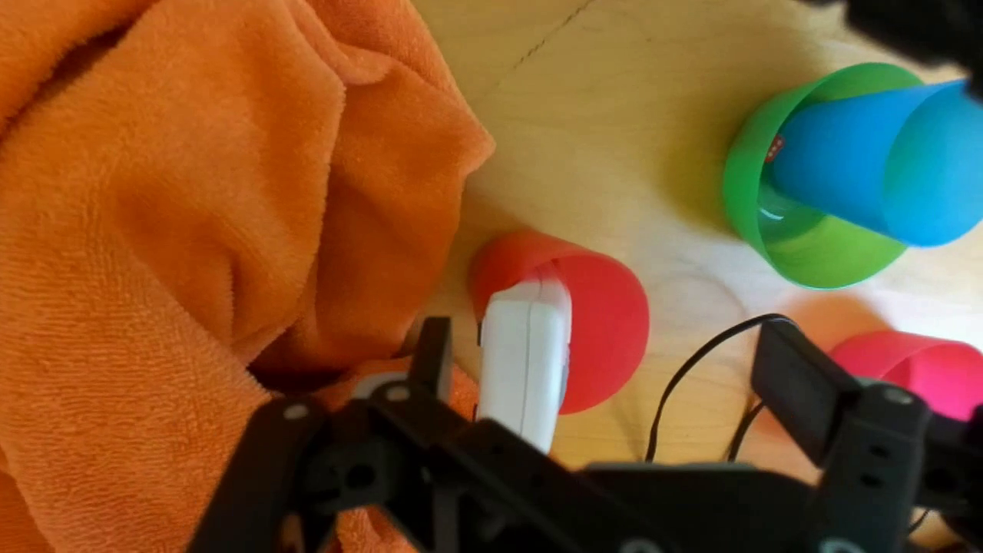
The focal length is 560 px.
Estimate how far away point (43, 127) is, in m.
0.157
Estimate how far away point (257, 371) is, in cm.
27.1
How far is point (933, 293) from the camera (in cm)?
39.7
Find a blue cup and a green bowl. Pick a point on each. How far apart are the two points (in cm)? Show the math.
Blue cup: at (878, 160), depth ≈ 24.8 cm
Green bowl: at (827, 254), depth ≈ 33.6 cm
Gap across the image ≈ 4.8 cm
Depth gap = 33.6 − 24.8 = 8.8 cm
Total distance = √(gap across the image² + depth gap²) = √(4.8² + 8.8²) = 10.0 cm
